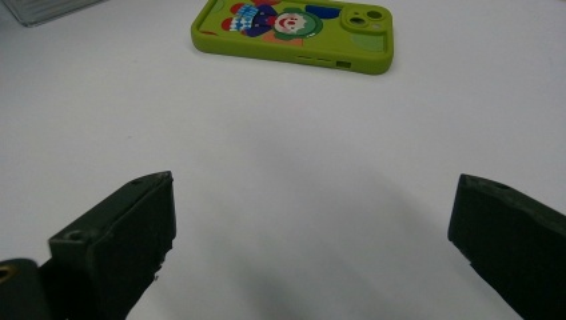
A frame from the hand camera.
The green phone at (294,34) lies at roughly 22 centimetres from the camera.
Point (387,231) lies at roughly 14 centimetres from the camera.
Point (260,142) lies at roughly 17 centimetres from the camera.
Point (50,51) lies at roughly 22 centimetres from the camera.
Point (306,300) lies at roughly 12 centimetres from the camera.
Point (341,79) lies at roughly 21 centimetres from the camera.
